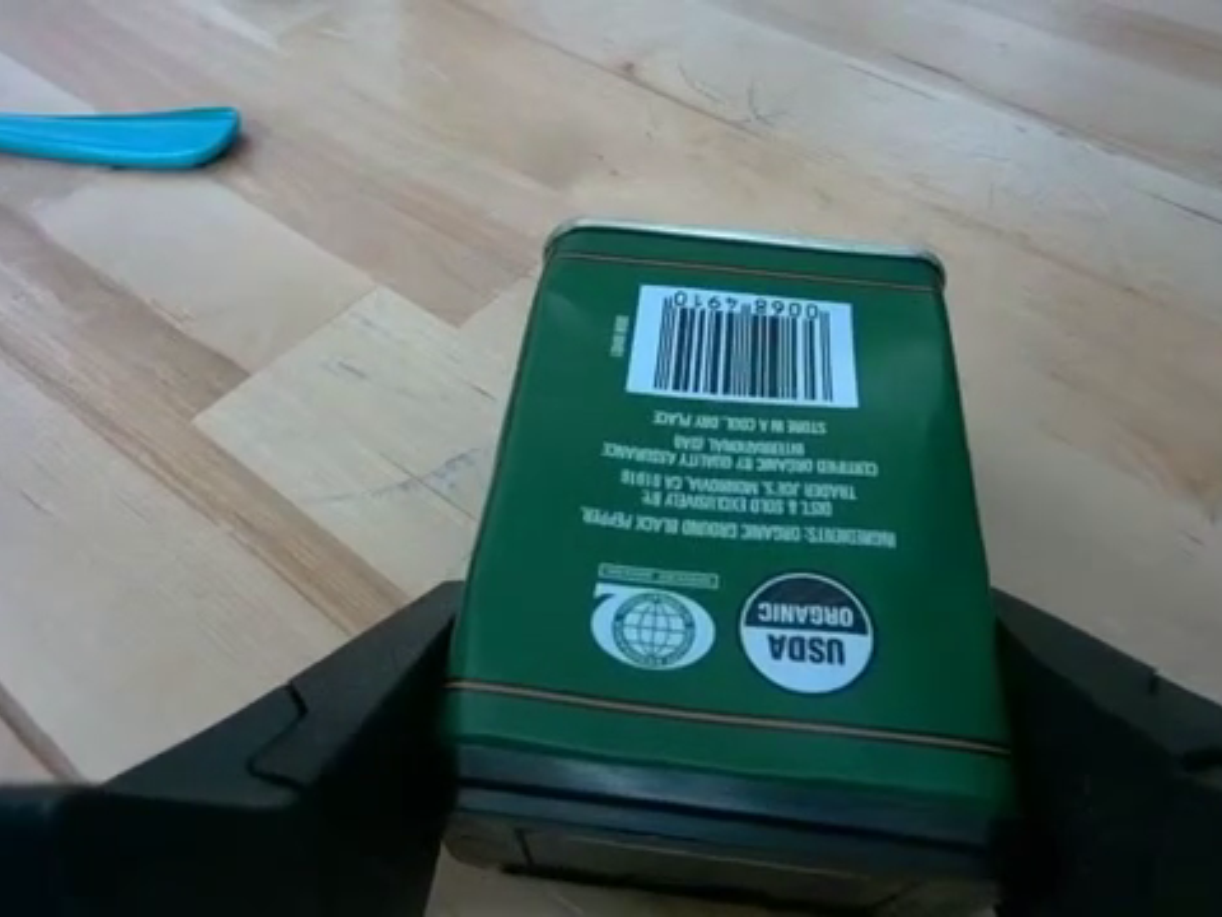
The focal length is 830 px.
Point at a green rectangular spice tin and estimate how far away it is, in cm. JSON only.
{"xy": [724, 717], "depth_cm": 7.7}
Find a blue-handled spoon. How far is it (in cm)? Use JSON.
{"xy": [182, 138], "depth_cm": 17.9}
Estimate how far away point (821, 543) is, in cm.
8.7
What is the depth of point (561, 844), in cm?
8.0
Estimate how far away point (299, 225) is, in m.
0.17
